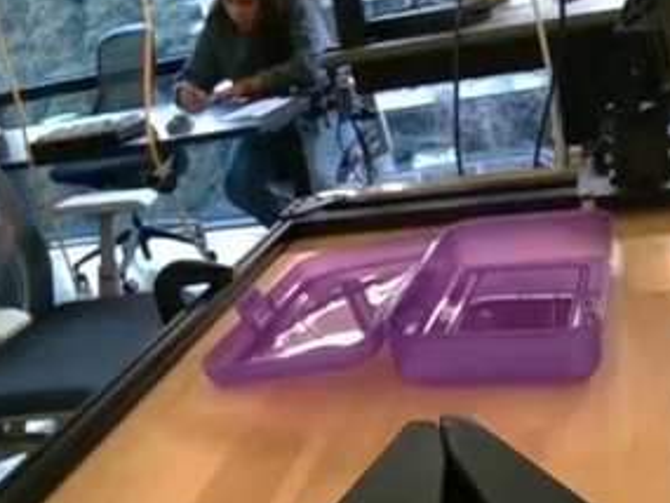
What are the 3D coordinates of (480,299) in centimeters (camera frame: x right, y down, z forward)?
(11.4, 3.8, 59.0)

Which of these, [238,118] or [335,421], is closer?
[335,421]

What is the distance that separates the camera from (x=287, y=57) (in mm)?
2867

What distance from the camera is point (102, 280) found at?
203.5 cm

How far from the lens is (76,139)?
2417mm

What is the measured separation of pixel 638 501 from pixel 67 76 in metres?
3.840

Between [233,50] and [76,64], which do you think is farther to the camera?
[76,64]

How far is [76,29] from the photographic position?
12.191 feet

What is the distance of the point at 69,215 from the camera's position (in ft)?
6.569

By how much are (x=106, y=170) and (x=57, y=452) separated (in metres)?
2.057

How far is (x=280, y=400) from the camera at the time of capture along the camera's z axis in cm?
50.7

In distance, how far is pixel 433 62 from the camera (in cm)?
112.3

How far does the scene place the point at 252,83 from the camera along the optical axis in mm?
2676

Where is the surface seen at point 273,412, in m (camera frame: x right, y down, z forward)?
(-0.040, 0.106, 0.495)

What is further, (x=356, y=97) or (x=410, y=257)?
(x=356, y=97)

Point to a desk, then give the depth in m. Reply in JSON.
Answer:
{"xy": [229, 118], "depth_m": 2.339}

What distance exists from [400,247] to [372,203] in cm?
14.7

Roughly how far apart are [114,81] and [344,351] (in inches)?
127.01
